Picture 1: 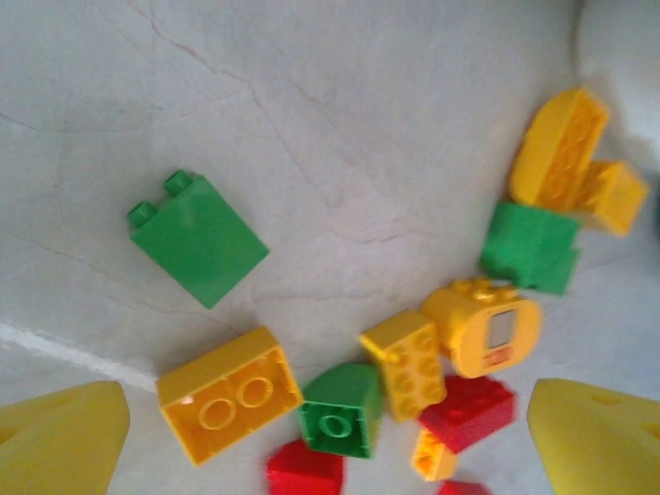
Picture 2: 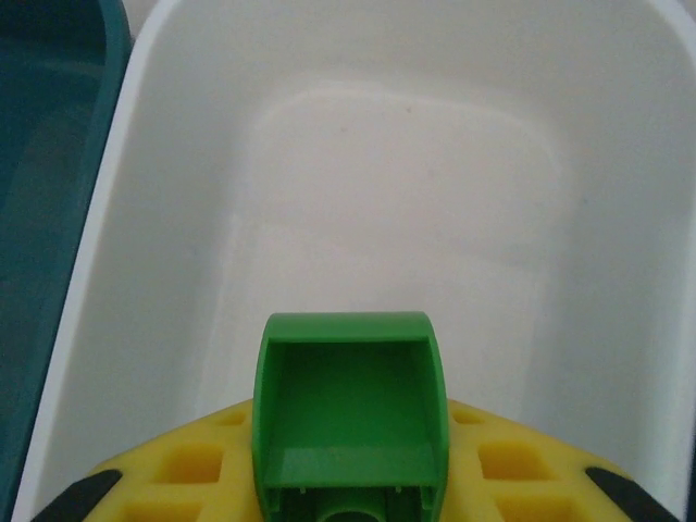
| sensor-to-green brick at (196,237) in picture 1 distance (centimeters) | 13.9 |
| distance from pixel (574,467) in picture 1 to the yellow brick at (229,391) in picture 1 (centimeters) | 11.5 |
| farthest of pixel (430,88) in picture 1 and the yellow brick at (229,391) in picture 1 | pixel (430,88) in picture 1 |
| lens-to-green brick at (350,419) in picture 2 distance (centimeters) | 7.3 |
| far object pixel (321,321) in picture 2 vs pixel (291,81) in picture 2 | pixel (291,81) in picture 2 |
